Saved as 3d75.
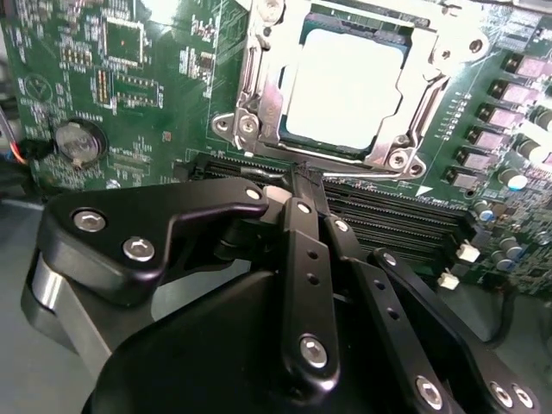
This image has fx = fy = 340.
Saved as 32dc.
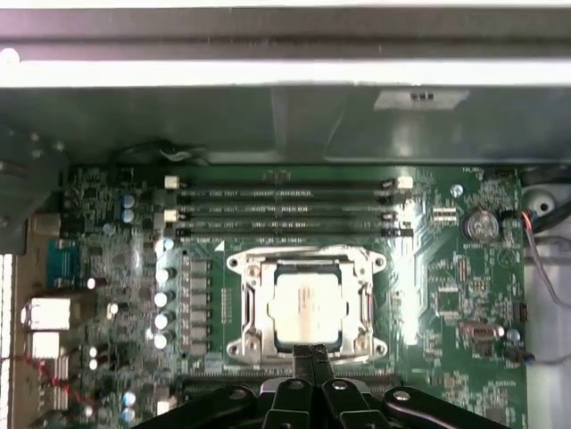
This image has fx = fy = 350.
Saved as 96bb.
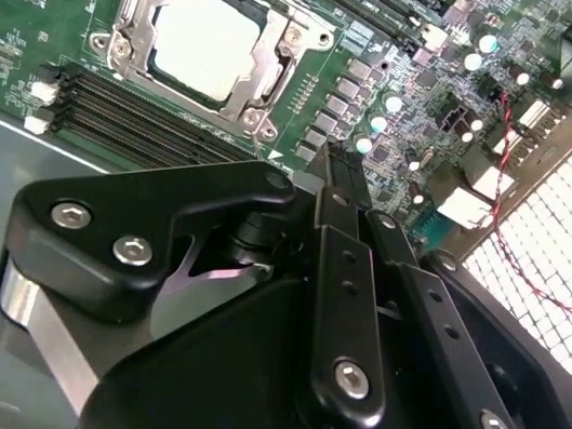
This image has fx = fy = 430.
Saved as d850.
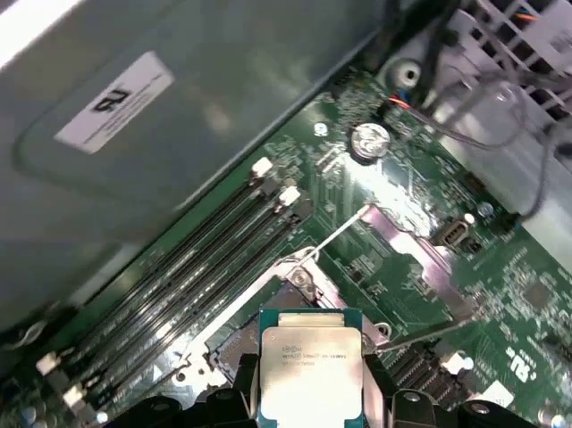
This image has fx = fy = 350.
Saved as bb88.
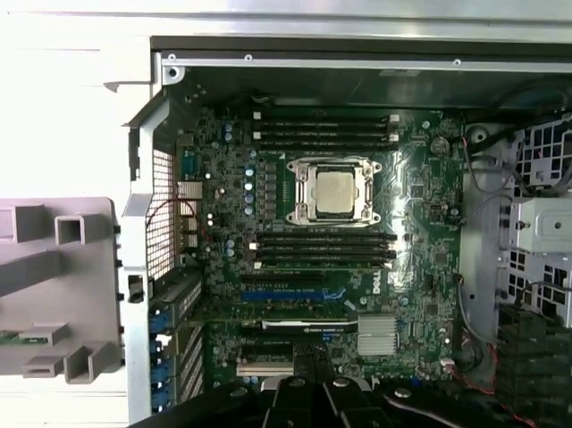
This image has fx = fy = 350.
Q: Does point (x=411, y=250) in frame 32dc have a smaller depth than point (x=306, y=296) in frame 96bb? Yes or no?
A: no
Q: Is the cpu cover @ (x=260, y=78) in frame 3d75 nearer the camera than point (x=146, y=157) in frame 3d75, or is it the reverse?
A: cpu cover @ (x=260, y=78) in frame 3d75
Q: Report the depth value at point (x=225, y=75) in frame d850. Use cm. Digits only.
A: 11.6
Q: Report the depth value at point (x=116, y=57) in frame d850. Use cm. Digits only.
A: 7.5
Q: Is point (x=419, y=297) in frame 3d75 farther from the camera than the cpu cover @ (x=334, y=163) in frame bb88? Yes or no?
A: no
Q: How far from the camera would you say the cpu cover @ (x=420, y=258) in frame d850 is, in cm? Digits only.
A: 13.8
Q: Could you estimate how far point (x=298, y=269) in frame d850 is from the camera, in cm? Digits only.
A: 18.6
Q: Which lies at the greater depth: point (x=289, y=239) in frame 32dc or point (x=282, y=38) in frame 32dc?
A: point (x=289, y=239) in frame 32dc
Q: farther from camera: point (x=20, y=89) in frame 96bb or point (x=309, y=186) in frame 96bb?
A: point (x=20, y=89) in frame 96bb
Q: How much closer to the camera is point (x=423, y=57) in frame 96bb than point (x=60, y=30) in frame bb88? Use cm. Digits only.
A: 19.5
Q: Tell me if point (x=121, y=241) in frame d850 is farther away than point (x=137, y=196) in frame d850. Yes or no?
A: yes
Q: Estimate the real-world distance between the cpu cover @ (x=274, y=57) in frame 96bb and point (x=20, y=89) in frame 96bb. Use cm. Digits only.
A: 13.8
